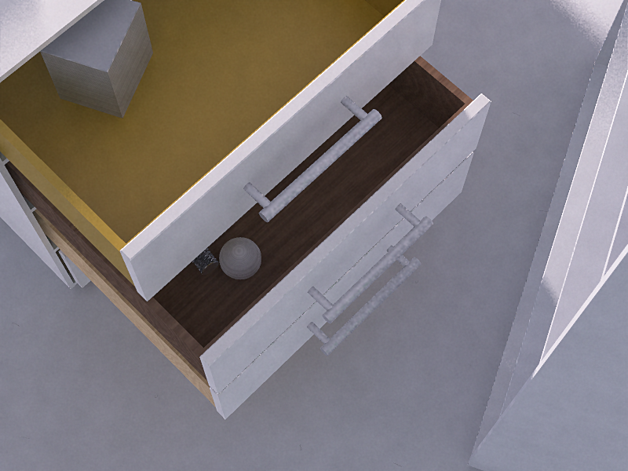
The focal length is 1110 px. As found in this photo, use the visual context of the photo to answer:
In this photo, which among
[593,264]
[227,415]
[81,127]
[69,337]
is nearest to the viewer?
[593,264]

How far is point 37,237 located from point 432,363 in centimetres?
45.9

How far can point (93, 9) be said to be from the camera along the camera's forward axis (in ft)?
3.09

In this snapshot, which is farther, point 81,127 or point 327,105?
point 81,127

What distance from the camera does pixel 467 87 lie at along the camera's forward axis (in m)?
1.39

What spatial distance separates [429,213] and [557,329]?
32.2cm

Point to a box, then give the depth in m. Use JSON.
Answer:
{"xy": [101, 57], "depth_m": 0.925}

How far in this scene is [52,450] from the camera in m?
1.22

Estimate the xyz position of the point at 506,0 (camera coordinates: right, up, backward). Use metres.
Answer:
(0.251, 0.306, -1.441)

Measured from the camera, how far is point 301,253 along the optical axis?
106.6cm

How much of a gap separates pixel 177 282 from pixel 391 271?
0.33 m

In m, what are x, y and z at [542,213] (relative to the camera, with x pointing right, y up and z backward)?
(0.274, 0.026, -1.329)

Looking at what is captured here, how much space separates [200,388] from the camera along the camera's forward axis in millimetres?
1109

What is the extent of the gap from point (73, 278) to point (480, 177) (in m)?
0.50

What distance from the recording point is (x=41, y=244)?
3.843 feet

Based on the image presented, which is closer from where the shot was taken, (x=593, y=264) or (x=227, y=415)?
(x=593, y=264)

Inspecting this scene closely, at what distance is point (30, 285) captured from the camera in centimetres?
129.1

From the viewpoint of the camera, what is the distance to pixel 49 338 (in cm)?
126.7
